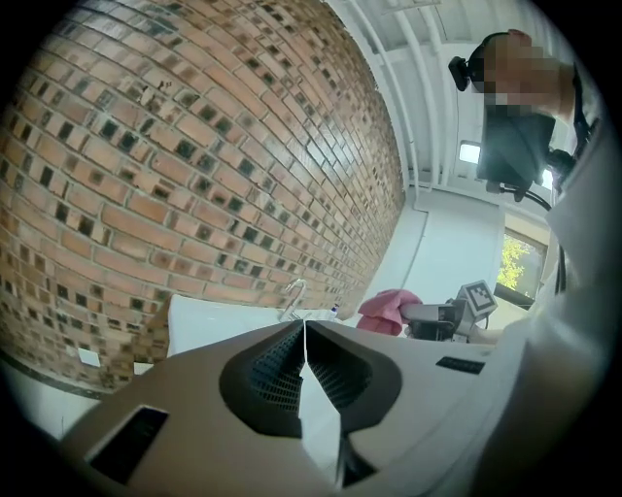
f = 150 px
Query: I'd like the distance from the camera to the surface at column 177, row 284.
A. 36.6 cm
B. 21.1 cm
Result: A
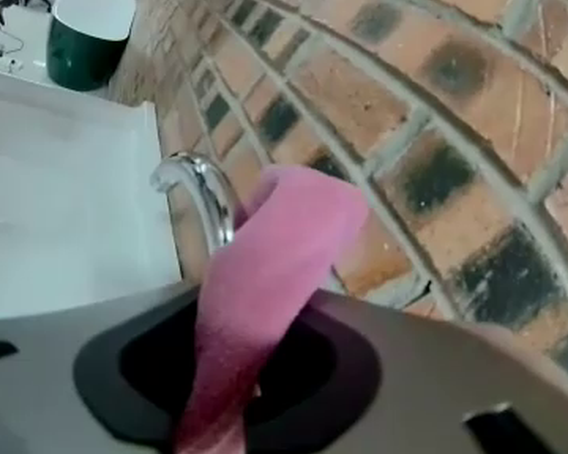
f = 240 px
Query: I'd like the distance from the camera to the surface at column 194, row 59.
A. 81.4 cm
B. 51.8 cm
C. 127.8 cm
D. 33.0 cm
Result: D
